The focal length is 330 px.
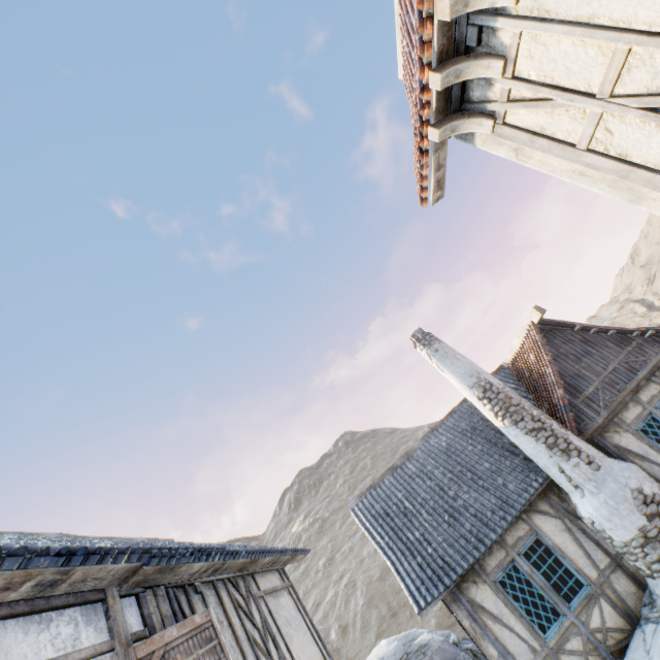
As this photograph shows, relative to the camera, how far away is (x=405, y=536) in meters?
9.02

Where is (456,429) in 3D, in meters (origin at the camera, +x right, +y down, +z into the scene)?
(4.31, 3.39, 11.26)

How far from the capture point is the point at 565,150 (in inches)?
127

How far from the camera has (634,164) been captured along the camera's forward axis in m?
2.88

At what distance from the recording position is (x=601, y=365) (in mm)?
9188

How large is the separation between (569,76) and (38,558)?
19.0ft

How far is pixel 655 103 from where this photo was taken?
2508mm

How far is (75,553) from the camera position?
9.12 feet

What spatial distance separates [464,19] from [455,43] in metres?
0.22

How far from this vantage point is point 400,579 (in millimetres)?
8109

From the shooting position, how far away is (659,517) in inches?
262

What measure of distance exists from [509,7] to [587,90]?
38.6 inches

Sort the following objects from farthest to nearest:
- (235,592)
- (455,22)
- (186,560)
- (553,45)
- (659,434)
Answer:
(659,434) > (235,592) > (186,560) > (455,22) > (553,45)

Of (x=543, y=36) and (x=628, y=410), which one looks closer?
(x=543, y=36)

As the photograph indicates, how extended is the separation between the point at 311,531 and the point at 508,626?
78.6m

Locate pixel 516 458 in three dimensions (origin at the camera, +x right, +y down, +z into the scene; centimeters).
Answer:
(517, 357, 917)

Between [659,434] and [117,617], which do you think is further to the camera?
[659,434]

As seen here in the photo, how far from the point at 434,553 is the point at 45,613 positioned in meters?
7.93

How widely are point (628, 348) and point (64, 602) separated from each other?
12.7 m

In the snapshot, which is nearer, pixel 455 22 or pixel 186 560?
pixel 455 22

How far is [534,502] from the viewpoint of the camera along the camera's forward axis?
8.42m

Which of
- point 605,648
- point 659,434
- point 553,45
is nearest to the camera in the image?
point 553,45

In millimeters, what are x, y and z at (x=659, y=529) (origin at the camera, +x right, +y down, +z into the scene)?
(6564, 3975, 6574)
